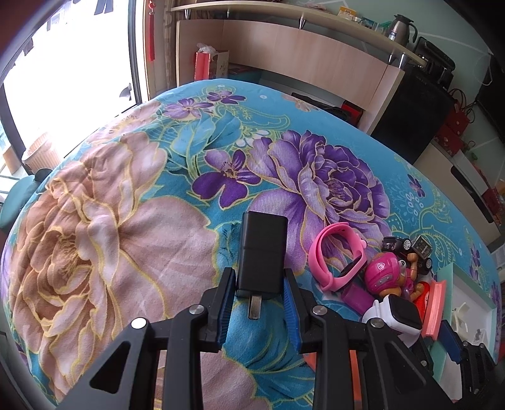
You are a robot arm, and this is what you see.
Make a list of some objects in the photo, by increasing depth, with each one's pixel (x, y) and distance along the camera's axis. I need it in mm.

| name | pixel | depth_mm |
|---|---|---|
| white smartwatch | [400, 314] | 95 |
| pink toy figure | [386, 274] | 126 |
| purple cylinder | [357, 298] | 134 |
| pink wristband | [317, 266] | 139 |
| black toy car | [401, 247] | 148 |

